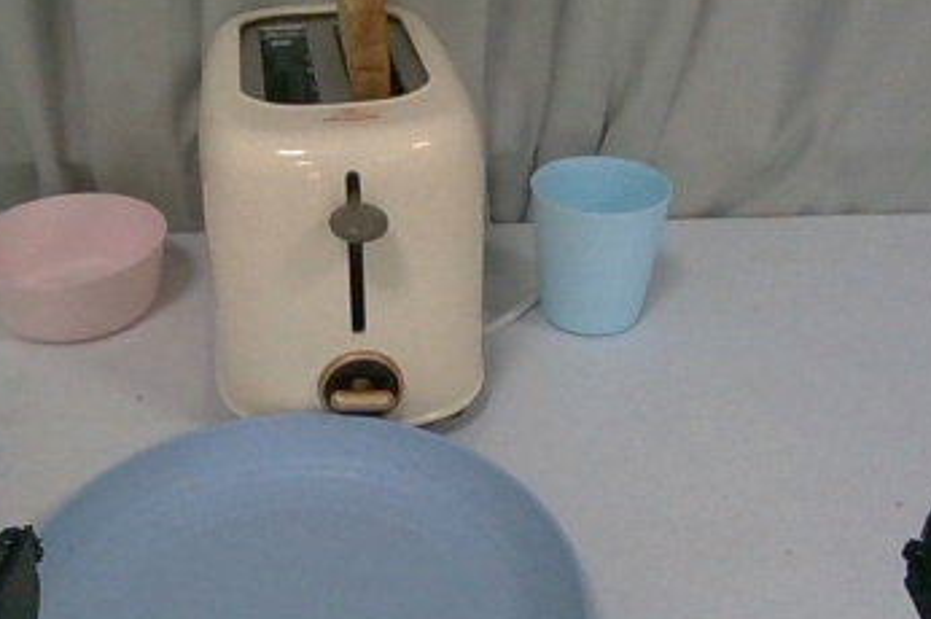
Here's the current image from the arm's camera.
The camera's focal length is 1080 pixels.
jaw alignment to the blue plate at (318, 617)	Left 20 mm, down 259 mm
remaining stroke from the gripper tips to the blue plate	232 mm
